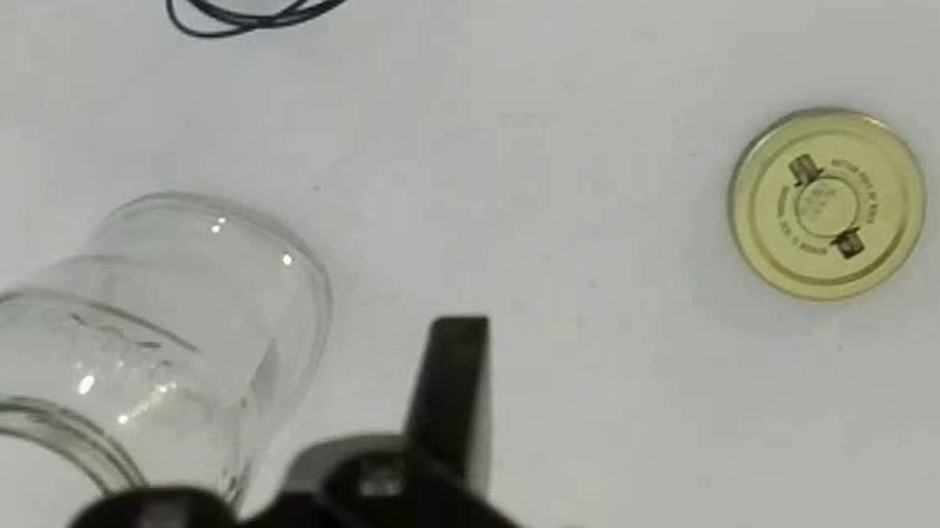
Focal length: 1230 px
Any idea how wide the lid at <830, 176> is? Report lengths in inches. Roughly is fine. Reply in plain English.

It's about 3 in across.

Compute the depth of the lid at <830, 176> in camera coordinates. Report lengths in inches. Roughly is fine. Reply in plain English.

Depth: 16 in.

